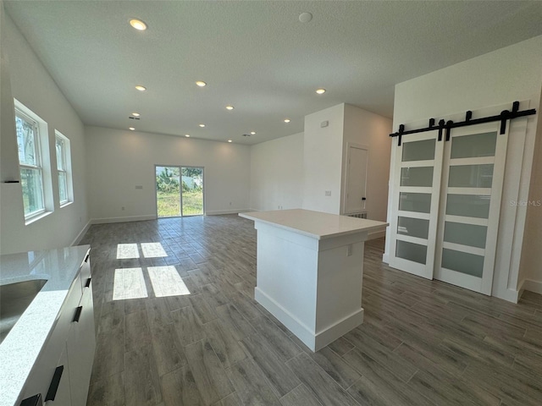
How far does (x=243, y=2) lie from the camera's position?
6.40 ft

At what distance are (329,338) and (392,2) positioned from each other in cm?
297

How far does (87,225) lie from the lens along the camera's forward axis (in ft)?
20.0

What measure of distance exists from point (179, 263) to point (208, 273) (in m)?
0.69

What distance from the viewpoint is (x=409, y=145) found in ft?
11.2

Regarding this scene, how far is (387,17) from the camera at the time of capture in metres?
2.10

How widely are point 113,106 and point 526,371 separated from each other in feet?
22.7

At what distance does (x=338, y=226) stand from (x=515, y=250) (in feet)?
7.72

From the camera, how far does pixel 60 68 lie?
3092mm

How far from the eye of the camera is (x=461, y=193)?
2.91m

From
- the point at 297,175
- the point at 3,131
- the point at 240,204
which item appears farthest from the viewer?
the point at 240,204

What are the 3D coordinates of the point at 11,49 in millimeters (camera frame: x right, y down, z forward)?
(-2494, -1477, 2129)

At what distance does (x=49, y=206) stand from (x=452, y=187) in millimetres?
5724

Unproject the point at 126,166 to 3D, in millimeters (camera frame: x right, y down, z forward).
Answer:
(-4623, -1179, 7094)

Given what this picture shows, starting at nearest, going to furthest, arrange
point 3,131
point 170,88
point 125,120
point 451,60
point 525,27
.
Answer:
point 3,131
point 525,27
point 451,60
point 170,88
point 125,120

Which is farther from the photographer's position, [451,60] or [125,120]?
[125,120]

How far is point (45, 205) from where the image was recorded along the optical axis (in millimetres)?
3236

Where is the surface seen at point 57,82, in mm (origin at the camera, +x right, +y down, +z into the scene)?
(-3440, -1941, 3564)

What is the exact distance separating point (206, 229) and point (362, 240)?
4905 millimetres

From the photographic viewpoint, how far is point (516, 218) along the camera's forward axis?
2549mm

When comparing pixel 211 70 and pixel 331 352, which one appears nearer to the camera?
pixel 331 352

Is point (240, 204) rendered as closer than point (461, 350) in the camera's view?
No

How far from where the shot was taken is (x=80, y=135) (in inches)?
222
